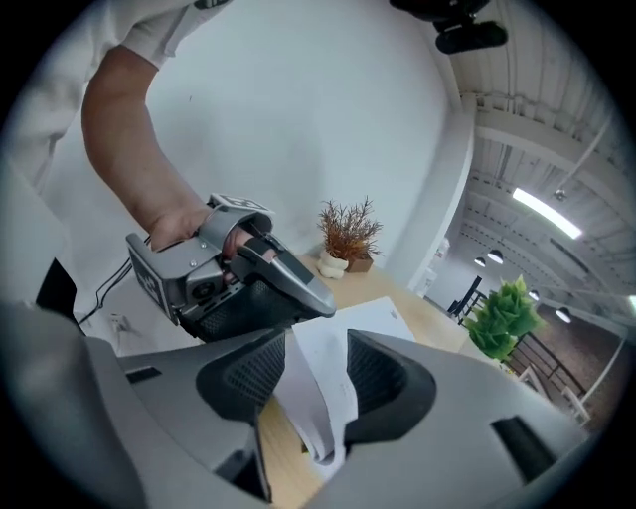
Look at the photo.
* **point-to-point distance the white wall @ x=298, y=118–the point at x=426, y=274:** 2.095 m
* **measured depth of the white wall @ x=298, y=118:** 0.379 m
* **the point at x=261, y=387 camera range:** 0.076 m
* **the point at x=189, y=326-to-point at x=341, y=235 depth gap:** 0.378 m
